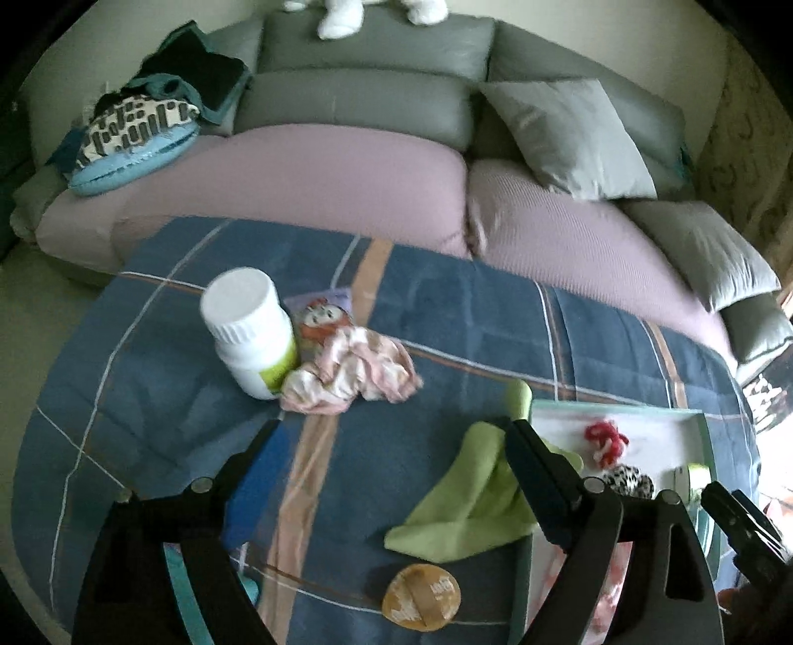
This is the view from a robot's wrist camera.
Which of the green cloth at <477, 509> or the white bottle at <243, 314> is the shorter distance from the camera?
Looks like the white bottle.
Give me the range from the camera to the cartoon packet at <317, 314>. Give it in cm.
25.1 centimetres, roughly.
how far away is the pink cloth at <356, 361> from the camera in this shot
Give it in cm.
Close to 21.4 centimetres.
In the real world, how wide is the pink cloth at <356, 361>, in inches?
Maybe 2.1 inches.
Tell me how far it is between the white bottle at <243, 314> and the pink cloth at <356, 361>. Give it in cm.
Roughly 8.6 centimetres.
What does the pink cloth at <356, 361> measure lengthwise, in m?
0.099 metres or so.
